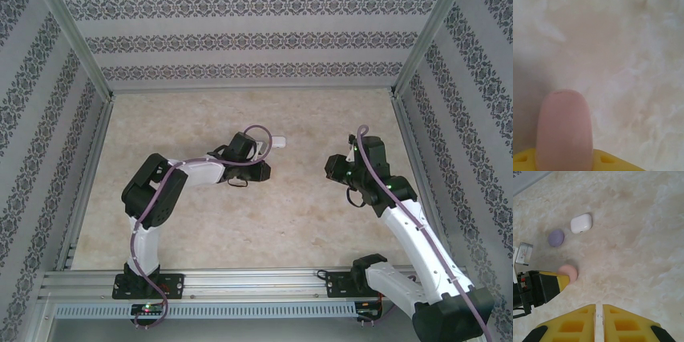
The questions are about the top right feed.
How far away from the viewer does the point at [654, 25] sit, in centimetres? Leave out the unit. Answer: 17.7
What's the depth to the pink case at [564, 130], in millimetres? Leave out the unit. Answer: 69
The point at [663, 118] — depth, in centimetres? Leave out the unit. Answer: 17.6
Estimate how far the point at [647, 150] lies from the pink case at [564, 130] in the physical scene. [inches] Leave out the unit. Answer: 4.3
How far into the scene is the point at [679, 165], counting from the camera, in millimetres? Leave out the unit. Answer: 187
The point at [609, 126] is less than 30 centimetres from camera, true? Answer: Yes
